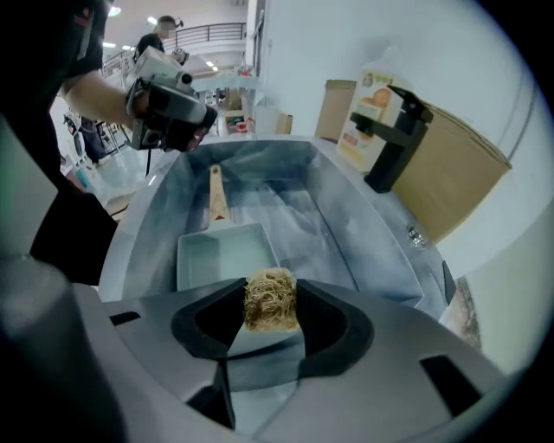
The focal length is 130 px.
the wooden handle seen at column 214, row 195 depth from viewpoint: 25.9 cm.
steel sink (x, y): column 346, row 225
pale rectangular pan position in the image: column 221, row 251
